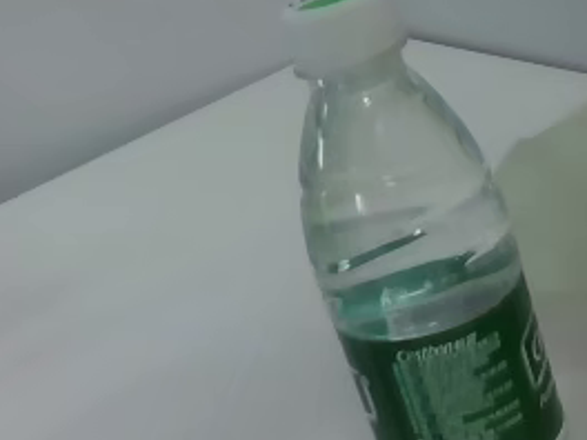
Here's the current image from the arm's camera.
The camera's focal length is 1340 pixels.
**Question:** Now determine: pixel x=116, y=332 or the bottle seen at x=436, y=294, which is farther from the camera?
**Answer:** pixel x=116, y=332

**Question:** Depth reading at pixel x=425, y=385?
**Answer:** 0.393 metres

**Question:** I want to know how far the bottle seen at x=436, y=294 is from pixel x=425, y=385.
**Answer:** 0.029 metres

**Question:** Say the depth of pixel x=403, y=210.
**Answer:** 0.377 metres

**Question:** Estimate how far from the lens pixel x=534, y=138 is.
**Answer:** 0.557 metres

